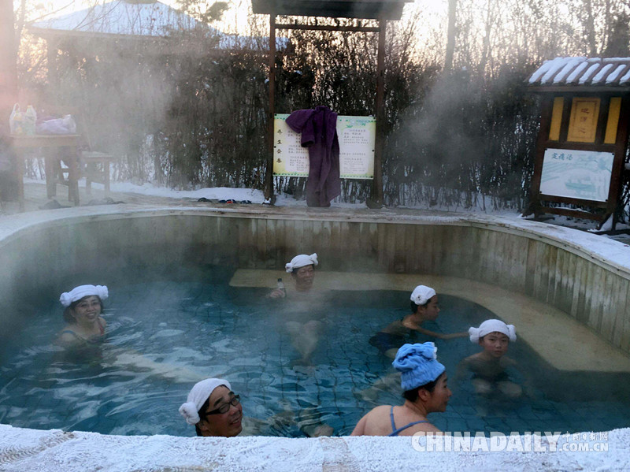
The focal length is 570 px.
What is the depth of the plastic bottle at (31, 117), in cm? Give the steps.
Endpoints: (30, 104), (30, 134)
Real span ≈ 35.0 cm
Span in the image = 134 − 104 = 30 px
Depth = focal length × real span ÷ span in the image = 570 × 35.0 ÷ 30 = 665.0 cm
